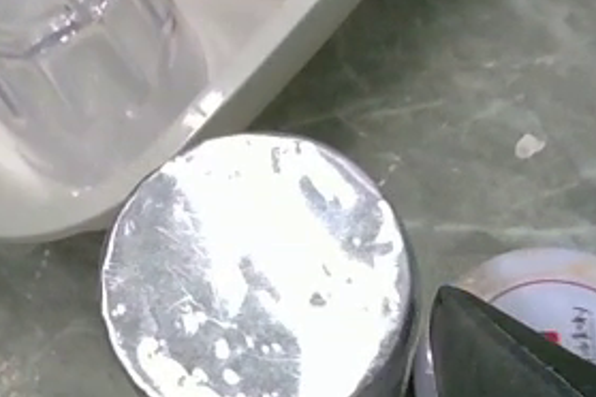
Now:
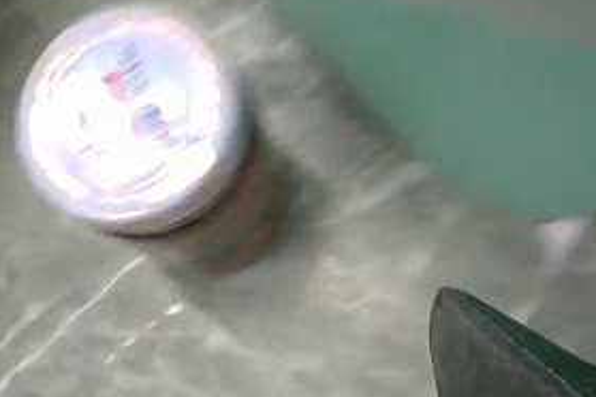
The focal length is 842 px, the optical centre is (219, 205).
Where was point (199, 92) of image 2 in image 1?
out of view
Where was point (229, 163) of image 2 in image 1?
out of view
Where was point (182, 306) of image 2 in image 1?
out of view
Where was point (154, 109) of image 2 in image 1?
out of view
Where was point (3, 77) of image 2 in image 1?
hidden
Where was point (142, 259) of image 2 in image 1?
out of view
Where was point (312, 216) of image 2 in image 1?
out of view
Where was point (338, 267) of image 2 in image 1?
out of view
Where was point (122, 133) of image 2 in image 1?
out of view
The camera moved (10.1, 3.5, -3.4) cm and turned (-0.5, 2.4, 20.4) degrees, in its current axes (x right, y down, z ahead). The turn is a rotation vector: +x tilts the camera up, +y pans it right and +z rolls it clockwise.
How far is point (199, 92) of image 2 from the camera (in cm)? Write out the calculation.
Same point in image 1: out of view, so can't triangulate
Estimated depth: about 21.7 cm
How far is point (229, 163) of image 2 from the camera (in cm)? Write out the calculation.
Same point in image 1: out of view, so can't triangulate
Estimated depth: about 21.9 cm
